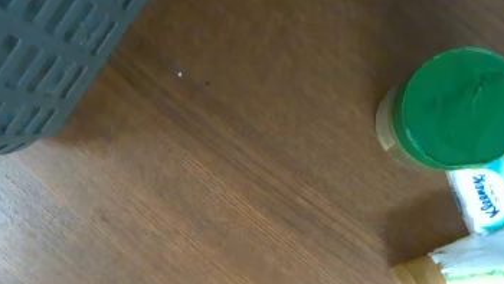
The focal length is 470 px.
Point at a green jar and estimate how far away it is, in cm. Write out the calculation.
Pixel: (451, 117)
Opposite edges: (417, 69), (491, 159)
Size in pixels = √((491 − 417)² + (159 − 69)²) = 117 px
True size ≈ 6.3 cm
Depth = focal length × true size / size in pixels = 470 × 6.3 / 117 = 25.3 cm
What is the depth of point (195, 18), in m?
0.36
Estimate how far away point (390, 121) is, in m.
0.28
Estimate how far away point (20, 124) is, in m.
0.29
